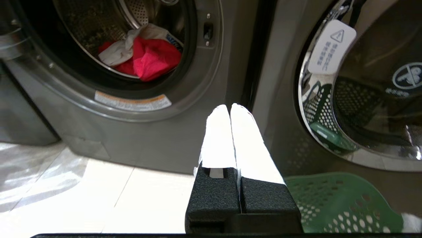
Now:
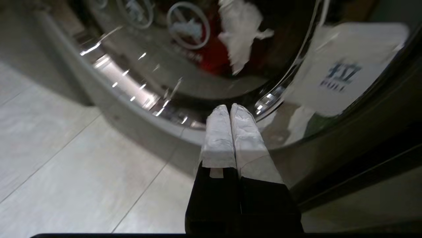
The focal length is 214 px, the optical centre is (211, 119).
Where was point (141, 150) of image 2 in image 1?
[109, 165]
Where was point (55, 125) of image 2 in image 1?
[19, 169]
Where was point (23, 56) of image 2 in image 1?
out of view
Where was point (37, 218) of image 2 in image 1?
out of view
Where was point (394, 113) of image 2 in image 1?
[234, 52]
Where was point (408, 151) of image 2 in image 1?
[255, 74]
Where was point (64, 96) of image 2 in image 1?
[23, 143]
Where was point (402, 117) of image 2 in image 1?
[239, 54]
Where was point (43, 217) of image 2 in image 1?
out of view
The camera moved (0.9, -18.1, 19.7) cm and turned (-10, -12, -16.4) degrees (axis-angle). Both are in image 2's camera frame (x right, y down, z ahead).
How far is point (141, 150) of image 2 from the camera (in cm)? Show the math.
Match in image 1: (109, 165)
Lens distortion: small
With the camera's turn undone = (109, 165) rotated by (10, 12, 16.4) degrees = (157, 104)
Shift in y = 104 - 150 = -46 px
Pixels from centre = 104 - 119 = -15 px
Depth = (focal length · move down - pixels from centre · move ahead) / shift = (214 · (-18.1) - (-15) · 19.7) / (-46) = (-3873.4 - (-295.5)) / (-46) = -3577.9 / (-46) = 77.8 cm
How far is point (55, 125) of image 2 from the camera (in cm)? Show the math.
Match in image 1: (19, 169)
Lens distortion: small
With the camera's turn undone = (19, 169) rotated by (10, 12, 16.4) degrees = (88, 85)
Shift in y = 85 - 125 = -40 px
Pixels from centre = 85 - 119 = -34 px
Depth = (focal length · move down - pixels from centre · move ahead) / shift = (214 · (-18.1) - (-34) · 19.7) / (-40) = (-3873.4 - (-669.8)) / (-40) = -3203.6 / (-40) = 80.1 cm
